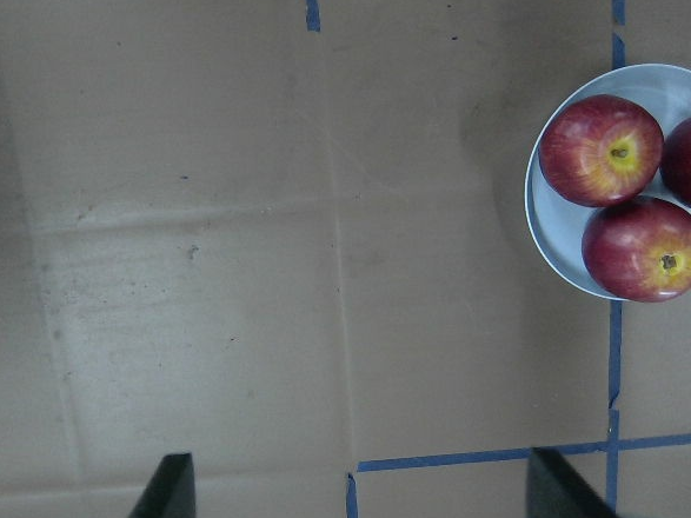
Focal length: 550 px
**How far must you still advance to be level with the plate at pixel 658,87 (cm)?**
28.5 centimeters

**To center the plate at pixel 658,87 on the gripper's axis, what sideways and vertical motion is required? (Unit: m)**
right 0.253 meters; up 0.167 meters

